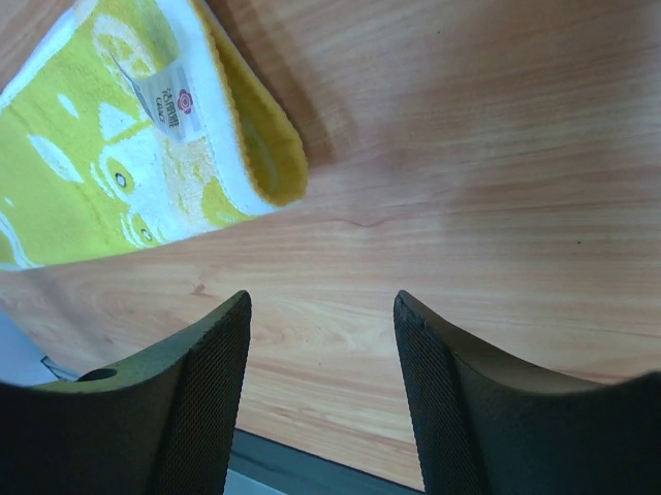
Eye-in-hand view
Measured point to point, the spot at [399, 50] and the small sewn label at [165, 93] are 10 cm apart.
The range from the camera to the small sewn label at [165, 93] is 16 cm.
As far as I can tell, the spot at [587, 197] is 12 cm from the camera.
The spot at [149, 270] lies at a distance from the spot at [587, 197] of about 28 cm.
The image puts the spot at [100, 153] at a depth of 23 cm.
